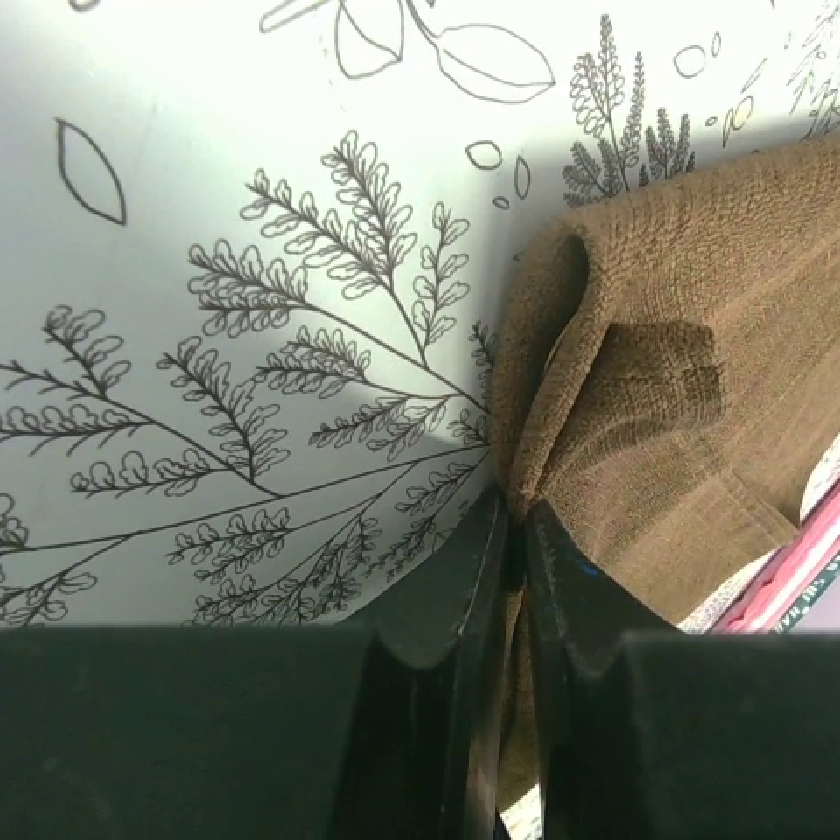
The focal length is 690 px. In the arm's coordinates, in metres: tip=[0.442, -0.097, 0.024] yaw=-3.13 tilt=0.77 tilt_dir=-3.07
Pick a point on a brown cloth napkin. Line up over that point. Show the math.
Brown cloth napkin: pixel (685, 368)
Spot straight below the gripper: (503, 499)
Gap right in the image: about 0.027 m
Gap up in the image: about 0.037 m
Image right, in the arm's axes = (cos(yaw), sin(yaw)) = (cos(-3.13), sin(-3.13)) = (-1.000, -0.012)
Image up, in the arm's axes = (-sin(yaw), cos(yaw)) = (0.012, -1.000)
Move = gap right * image right + gap up * image up = 0.027 * (-1.000, -0.012) + 0.037 * (0.012, -1.000) = (-0.027, -0.037) m
Goal = tip + move = (0.442, -0.097) + (-0.027, -0.037) = (0.415, -0.134) m
Distance to move = sqrt((-0.027)^2 + (-0.037)^2) = 0.046 m
Lined up before moving (within 0.02 m)? 0.046 >= 0.02, so no
